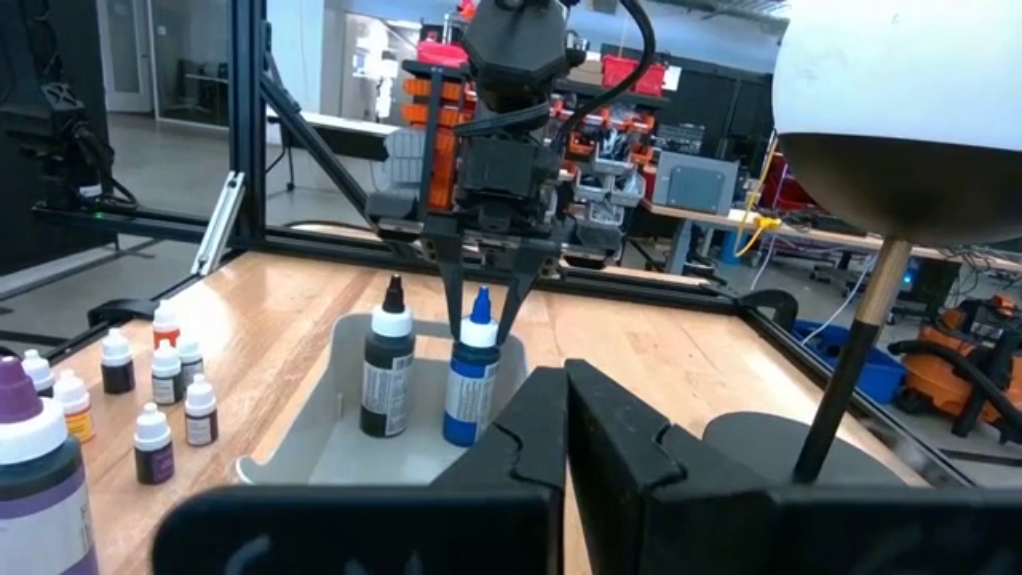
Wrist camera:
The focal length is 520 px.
Q: Suppose the fingers open to 3 inches. Is the blue bottle at pixel 468,388 too wide to slip between them? Format: JSON
A: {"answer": false}
Q: In camera-relative terms, what left/right, up/down and forward/back movement carries the blue bottle at pixel 468,388 to the position of the black bottle at pixel 387,379? [inches] A rough figure will do. Positive means right and up and forward. Format: JSON
A: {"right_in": -2, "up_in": 0, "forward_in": 0}
